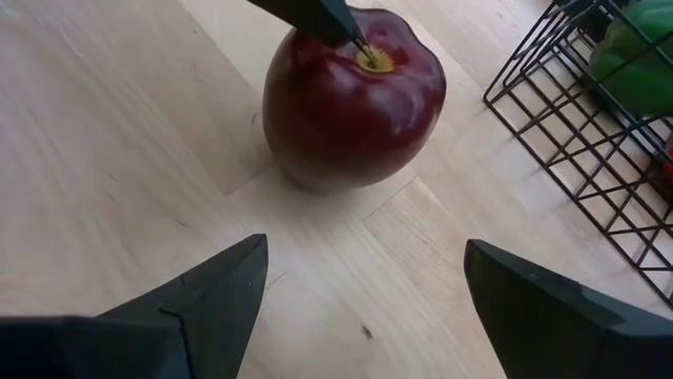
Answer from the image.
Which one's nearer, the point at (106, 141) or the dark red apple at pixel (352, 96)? the dark red apple at pixel (352, 96)
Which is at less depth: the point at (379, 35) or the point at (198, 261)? the point at (379, 35)
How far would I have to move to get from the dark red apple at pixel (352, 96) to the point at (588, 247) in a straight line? 19.9 cm
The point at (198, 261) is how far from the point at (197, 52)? 11.8 cm
